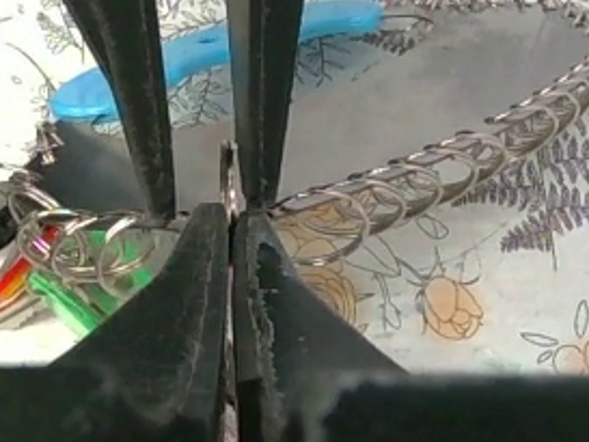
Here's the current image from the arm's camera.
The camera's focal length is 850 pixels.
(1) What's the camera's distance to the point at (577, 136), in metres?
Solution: 0.271 m.
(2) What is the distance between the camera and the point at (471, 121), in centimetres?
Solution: 27.2 cm.
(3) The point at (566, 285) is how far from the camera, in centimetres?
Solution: 25.3 cm.
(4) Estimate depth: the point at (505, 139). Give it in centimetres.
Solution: 25.3 cm.
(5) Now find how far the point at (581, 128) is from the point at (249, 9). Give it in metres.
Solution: 0.170 m.
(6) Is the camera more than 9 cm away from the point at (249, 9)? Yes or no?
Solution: Yes.
